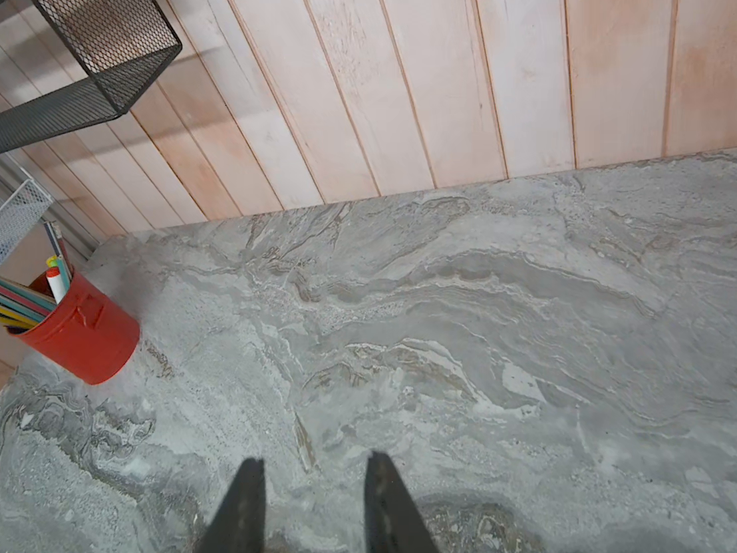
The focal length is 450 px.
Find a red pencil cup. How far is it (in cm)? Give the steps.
Pixel: (85, 336)
Endpoints: (54, 310), (122, 366)
Apparent span = √((122 - 54)² + (366 - 310)²) = 88 px
True span ≈ 10.6 cm
Depth = focal length × true span / apparent span = 450 × 10.6 / 88 = 54.2 cm
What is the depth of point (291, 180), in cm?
59.7
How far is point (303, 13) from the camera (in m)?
0.438
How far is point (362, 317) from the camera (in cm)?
45.5
